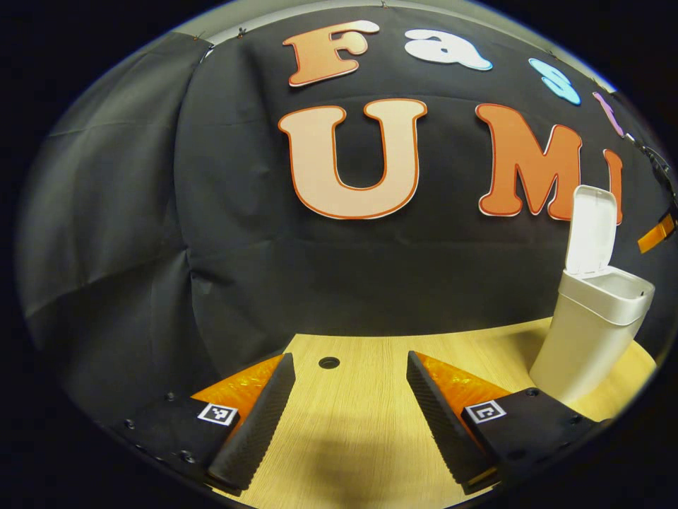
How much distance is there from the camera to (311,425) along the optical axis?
0.352 metres

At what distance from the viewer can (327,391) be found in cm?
44.8

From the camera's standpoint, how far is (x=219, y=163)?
425 millimetres

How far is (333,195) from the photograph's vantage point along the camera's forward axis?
0.463 meters

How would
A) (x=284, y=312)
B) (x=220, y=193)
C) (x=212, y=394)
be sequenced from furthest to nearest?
(x=284, y=312)
(x=220, y=193)
(x=212, y=394)

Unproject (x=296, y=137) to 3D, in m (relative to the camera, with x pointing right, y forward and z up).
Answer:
(-0.096, 0.427, 0.289)

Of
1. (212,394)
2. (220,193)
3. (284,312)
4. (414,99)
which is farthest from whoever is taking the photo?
(284,312)

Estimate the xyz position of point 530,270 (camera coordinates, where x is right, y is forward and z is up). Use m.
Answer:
(0.513, 0.447, -0.045)

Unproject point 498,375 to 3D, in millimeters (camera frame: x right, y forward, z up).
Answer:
(398, 384, -346)

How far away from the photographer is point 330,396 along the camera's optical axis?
0.433 meters

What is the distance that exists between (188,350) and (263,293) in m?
0.260

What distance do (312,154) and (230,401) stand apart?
48.1 centimetres

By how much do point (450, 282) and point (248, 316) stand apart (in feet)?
1.720

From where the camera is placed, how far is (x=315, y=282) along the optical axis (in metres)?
0.566

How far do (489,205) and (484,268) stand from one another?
7.07 inches

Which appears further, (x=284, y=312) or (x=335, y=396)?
(x=284, y=312)

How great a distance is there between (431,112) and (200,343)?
2.560 ft

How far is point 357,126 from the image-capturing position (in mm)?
400

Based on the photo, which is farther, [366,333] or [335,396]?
[366,333]

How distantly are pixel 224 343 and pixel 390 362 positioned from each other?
1.442 ft

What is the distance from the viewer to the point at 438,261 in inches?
19.23

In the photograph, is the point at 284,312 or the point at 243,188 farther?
the point at 284,312

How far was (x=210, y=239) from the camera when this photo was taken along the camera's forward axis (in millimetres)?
449
